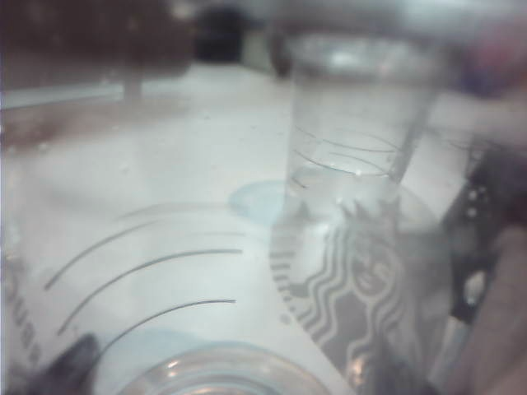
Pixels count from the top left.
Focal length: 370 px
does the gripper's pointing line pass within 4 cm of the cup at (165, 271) No
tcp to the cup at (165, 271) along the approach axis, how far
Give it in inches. 4.0 in
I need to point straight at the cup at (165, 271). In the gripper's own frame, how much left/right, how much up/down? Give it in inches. Left: 2.0 in and down: 2.4 in
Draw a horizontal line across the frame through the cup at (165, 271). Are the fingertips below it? Yes
